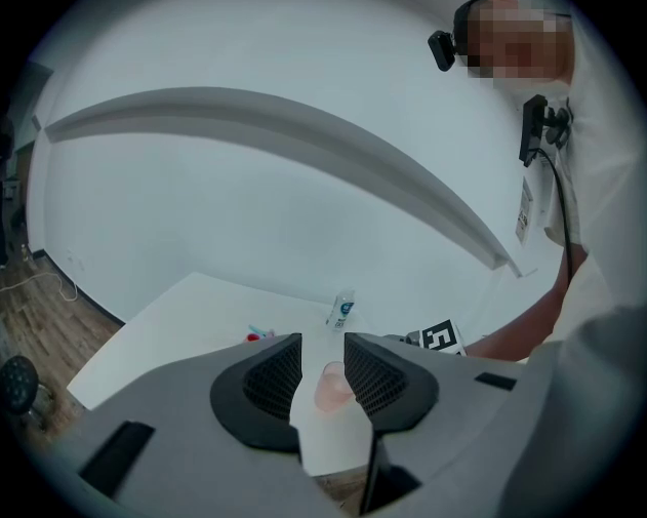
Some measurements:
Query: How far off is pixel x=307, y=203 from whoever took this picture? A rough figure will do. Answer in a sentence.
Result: Judging by eye, pixel x=307, y=203 is 63cm from the camera.
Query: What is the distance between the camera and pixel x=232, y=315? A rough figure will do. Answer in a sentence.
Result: Measured from the camera, pixel x=232, y=315 is 44cm away.
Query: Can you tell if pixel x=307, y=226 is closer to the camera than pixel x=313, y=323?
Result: no
